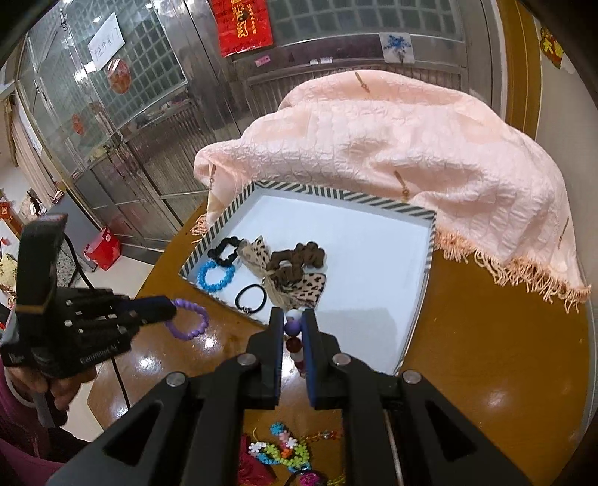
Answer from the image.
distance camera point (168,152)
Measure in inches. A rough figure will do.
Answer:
35 in
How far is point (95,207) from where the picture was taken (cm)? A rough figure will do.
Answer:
176 cm
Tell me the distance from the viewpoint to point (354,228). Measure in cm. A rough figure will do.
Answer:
33 cm
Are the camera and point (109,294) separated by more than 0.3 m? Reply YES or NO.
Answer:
NO
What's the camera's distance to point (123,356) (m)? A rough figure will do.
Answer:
0.30 m
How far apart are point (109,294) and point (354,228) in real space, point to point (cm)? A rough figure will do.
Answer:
33 cm
